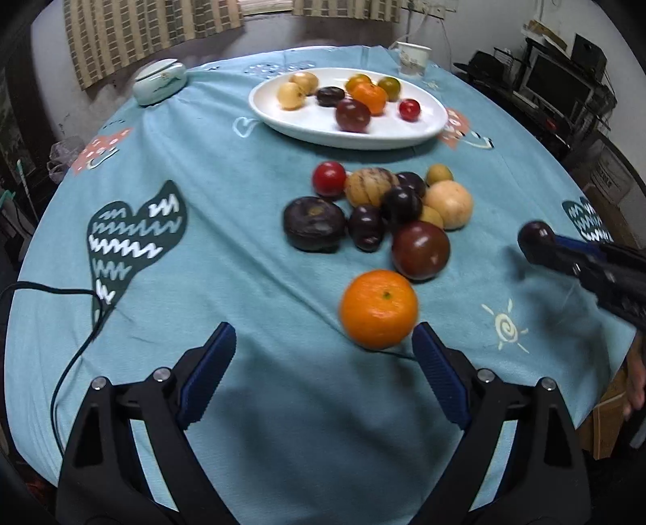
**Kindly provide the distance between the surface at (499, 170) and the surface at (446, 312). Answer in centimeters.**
21.9 cm

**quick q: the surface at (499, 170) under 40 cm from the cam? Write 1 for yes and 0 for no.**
1

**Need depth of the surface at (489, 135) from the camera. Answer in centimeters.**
28.9 cm

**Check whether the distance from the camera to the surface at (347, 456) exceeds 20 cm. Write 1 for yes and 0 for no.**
0

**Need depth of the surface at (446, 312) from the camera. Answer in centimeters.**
15.0 cm

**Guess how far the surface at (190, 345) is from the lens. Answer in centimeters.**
13.6 cm

